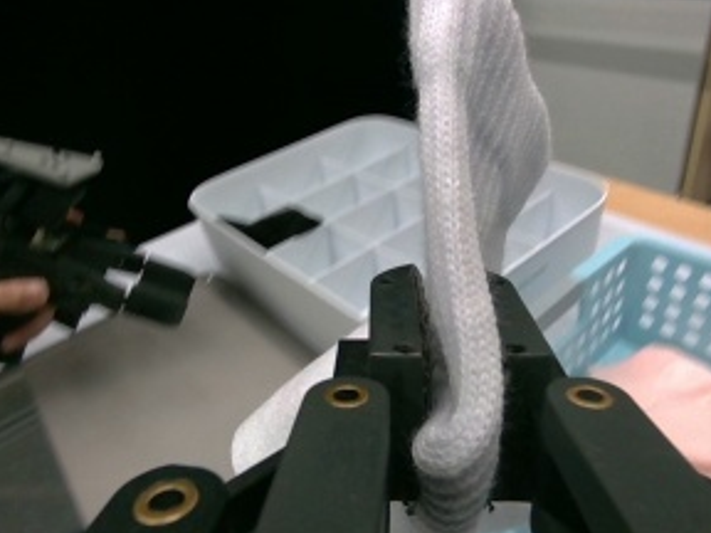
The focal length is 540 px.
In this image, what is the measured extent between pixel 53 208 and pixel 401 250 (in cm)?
25.6

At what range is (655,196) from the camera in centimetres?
56.2

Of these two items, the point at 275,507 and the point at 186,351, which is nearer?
the point at 275,507

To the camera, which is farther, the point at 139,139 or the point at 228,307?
the point at 139,139

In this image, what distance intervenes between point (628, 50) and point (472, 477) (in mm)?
1617

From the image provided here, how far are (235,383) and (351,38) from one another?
992 millimetres

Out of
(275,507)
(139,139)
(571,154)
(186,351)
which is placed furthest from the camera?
(571,154)

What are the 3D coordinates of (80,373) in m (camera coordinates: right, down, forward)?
(-0.219, 0.086, 0.440)

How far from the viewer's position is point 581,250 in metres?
0.40

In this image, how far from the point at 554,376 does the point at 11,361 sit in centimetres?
42.3

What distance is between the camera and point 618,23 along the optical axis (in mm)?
1382

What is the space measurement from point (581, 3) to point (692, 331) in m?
1.40

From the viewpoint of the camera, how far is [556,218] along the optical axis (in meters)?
0.46

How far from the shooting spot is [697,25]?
125.2 cm

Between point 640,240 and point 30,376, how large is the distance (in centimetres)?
47.2

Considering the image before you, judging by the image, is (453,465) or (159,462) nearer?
(453,465)

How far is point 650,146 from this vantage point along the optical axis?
1465 mm

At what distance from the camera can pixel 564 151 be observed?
1.69m

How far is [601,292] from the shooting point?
329 millimetres

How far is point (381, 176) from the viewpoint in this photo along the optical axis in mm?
570

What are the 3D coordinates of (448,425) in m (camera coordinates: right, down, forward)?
(0.013, 0.023, 0.076)

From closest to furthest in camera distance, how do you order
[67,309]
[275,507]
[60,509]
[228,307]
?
[275,507] → [60,509] → [67,309] → [228,307]

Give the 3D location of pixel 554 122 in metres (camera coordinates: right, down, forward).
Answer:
(0.630, -0.457, 1.663)
